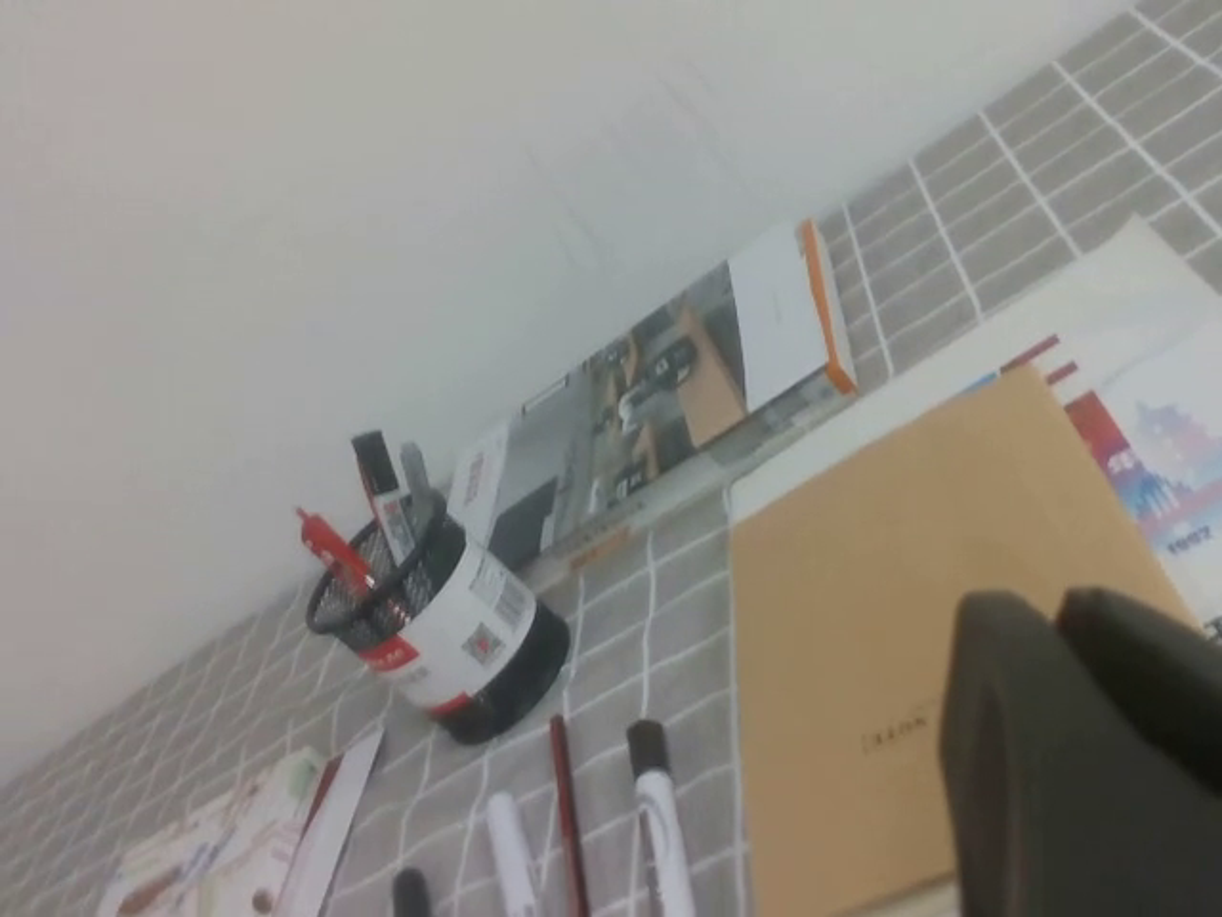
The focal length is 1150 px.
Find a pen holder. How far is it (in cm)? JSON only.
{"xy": [447, 625], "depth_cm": 53.6}
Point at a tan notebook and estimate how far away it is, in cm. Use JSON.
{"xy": [986, 495], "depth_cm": 40.8}
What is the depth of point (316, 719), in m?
0.720
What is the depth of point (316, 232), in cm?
80.2
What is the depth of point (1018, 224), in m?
0.582
